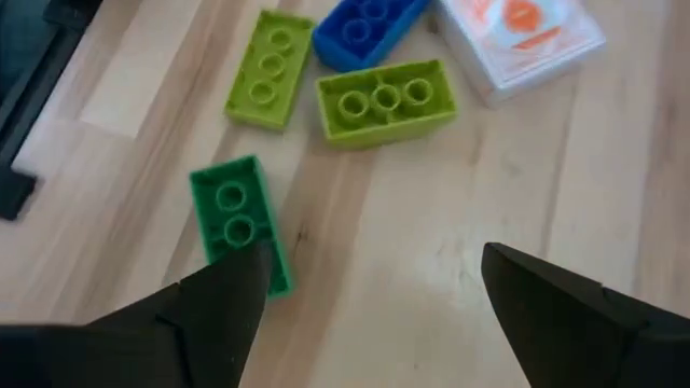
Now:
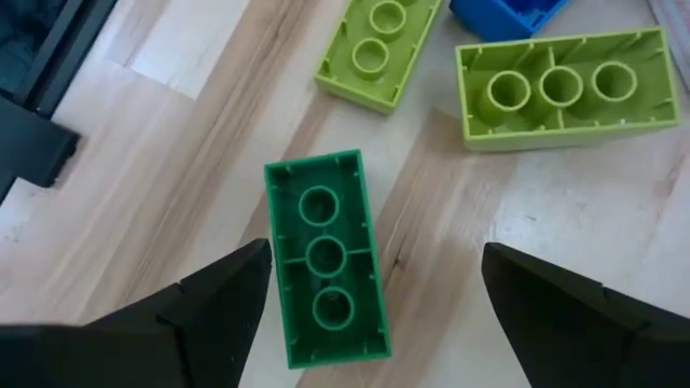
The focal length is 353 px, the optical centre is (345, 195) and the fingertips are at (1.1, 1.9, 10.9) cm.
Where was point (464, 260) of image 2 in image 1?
[350, 226]
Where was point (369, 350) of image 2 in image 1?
[276, 291]
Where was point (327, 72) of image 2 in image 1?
[232, 107]
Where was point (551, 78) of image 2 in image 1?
[382, 93]
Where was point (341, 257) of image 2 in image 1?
[250, 229]
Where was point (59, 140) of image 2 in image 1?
[19, 183]
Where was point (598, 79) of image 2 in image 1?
[410, 90]
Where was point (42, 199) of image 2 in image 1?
[7, 230]
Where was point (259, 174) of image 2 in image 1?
[186, 183]
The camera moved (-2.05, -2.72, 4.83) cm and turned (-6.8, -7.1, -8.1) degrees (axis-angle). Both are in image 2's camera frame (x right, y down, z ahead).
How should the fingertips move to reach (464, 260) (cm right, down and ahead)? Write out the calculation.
Same point in image 1: (350, 226)
Lens distortion: small
Without the rotation = (350, 226) rotated by (6.8, 7.1, 8.1) degrees = (392, 188)
Shift in x = 392 - 464 = -72 px
Pixels from centre = 392 - 345 = 47 px
Depth = (focal length * move right - pixels from centre * move ahead) / shift = (353 * (-2.05) - 47 * 4.83) / (-72) = (-723.65 - 227.01) / (-72) = -950.66 / (-72) = 13.2 cm
Right of the camera = (x - centre x) * depth / focal length = (464 - 345) * 13.2 / 353 = 4.4 cm
Down from the camera = (y - centre y) * depth / focal length = (260 - 195) * 13.2 / 353 = 2.4 cm
Offset = (right, down, depth) - fingertips = (4.4, 2.4, 13.2) - (1.1, 1.9, 10.9) = (3.3, 0.5, 2.3) cm
Would the fingertips close on that exact spot? no
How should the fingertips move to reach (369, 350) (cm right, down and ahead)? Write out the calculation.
Same point in image 1: (276, 291)
Lens distortion: small
Without the rotation = (276, 291) rotated by (6.8, 7.1, 8.1) degrees = (312, 239)
Shift in y = 239 - 350 = -111 px
Pixels from centre = 239 - 195 = 44 px
Depth = (focal length * move down - pixels from centre * move ahead) / shift = (353 * (-2.72) - 44 * 4.83) / (-111) = (-960.16 - 212.52) / (-111) = -1172.68 / (-111) = 10.6 cm
Right of the camera = (x - centre x) * depth / focal length = (369 - 345) * 10.6 / 353 = 0.7 cm
Down from the camera = (y - centre y) * depth / focal length = (350 - 195) * 10.6 / 353 = 4.7 cm
Offset = (right, down, depth) - fingertips = (0.7, 4.7, 10.6) - (1.1, 1.9, 10.9) = (-0.4, 2.8, -0.3) cm
Would the fingertips close on that exact spot? no
